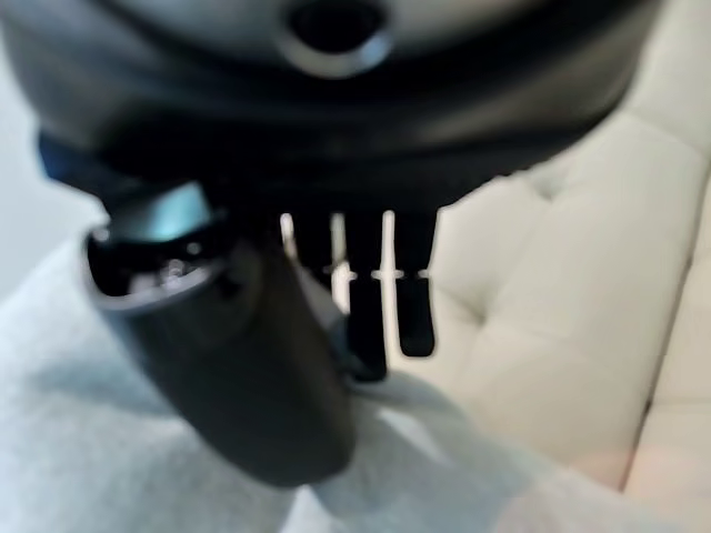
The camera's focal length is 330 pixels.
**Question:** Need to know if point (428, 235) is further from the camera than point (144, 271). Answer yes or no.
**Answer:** yes

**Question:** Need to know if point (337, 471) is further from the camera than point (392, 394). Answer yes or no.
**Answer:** no

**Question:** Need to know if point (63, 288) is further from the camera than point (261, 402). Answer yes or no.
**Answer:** yes

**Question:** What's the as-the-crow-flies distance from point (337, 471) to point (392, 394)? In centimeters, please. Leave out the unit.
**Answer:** 3.1

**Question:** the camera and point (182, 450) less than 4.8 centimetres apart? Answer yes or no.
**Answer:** no

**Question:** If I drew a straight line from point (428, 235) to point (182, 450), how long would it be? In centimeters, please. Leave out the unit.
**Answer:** 9.7

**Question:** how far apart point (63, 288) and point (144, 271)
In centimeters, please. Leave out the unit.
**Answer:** 5.8

